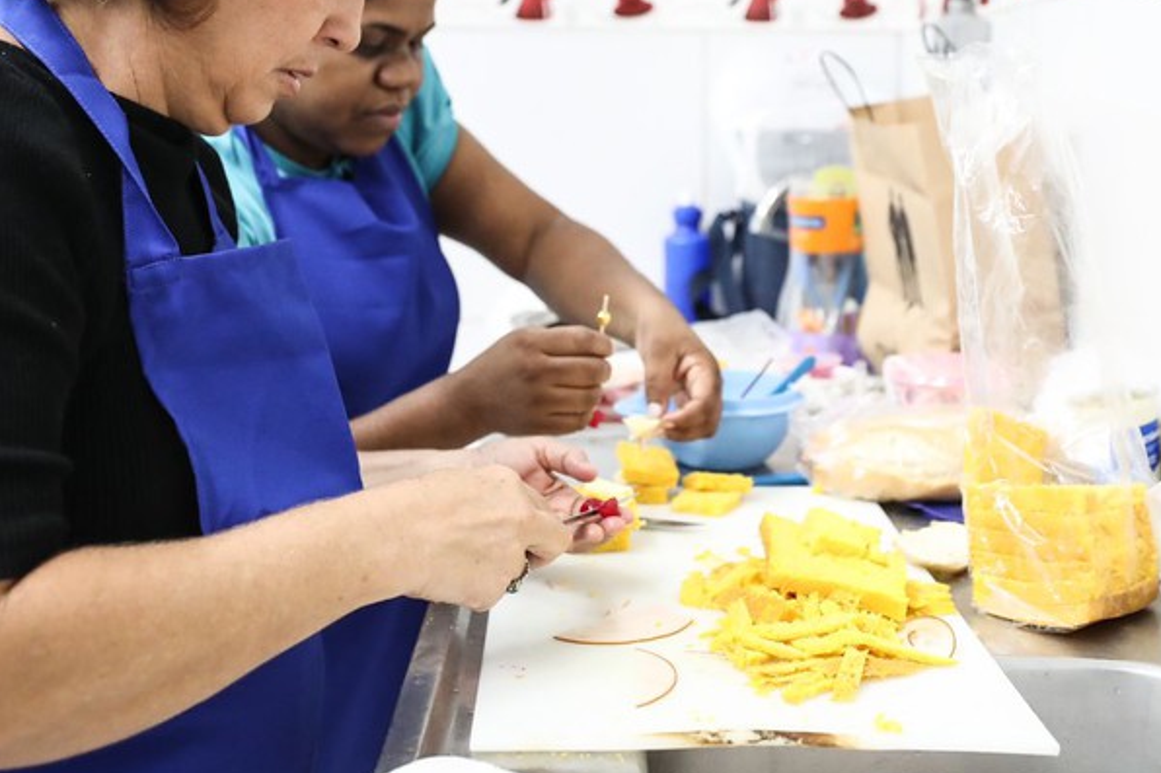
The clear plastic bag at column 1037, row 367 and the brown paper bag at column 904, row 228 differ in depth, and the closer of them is the clear plastic bag.
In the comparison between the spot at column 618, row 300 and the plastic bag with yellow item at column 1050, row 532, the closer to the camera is the plastic bag with yellow item at column 1050, row 532.
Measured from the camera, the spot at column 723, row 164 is 2.70 m away.
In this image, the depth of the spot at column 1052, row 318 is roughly 1.32 m.
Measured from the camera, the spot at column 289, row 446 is 1.17 m away.
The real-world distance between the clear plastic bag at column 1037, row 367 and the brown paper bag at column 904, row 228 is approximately 0.64 m.
